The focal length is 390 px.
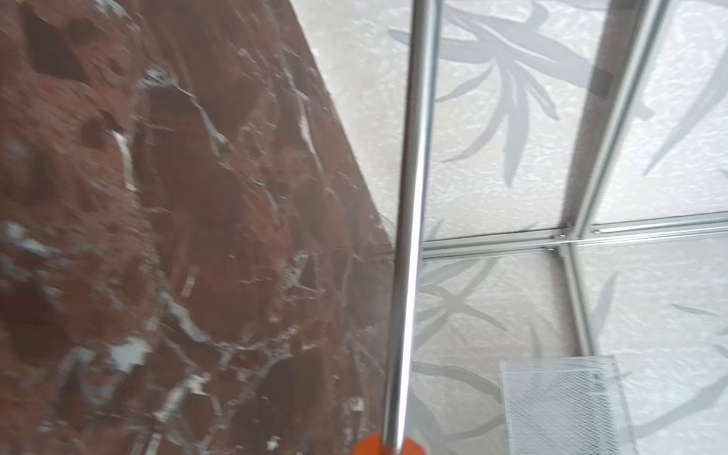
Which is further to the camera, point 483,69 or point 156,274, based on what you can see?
point 483,69

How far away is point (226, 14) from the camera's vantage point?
1.040ft

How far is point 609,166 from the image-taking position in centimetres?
60.3

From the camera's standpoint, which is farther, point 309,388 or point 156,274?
point 309,388

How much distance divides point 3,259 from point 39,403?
0.053 meters

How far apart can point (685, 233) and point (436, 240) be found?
491 mm

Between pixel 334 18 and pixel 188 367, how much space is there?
41.3 centimetres

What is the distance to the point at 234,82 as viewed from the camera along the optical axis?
0.316 m

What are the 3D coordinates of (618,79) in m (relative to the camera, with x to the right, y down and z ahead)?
(0.329, -0.176, 0.505)

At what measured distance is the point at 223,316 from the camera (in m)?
0.268

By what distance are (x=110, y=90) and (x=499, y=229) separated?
752mm

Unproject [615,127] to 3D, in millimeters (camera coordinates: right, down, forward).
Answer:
(358, -131, 551)

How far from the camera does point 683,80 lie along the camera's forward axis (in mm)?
522

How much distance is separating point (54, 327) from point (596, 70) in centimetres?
61.4

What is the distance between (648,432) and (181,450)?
734 mm

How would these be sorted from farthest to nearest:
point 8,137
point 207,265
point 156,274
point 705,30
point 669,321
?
point 669,321 → point 705,30 → point 207,265 → point 156,274 → point 8,137

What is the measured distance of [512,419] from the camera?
629 mm

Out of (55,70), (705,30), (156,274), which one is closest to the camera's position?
(55,70)

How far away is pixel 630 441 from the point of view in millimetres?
548

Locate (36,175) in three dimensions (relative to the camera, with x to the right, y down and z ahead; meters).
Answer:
(-0.131, -0.019, 0.167)

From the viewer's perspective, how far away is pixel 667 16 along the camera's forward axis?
43.7 centimetres

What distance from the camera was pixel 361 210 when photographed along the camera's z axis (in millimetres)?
626

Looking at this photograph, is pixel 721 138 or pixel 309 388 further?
pixel 721 138
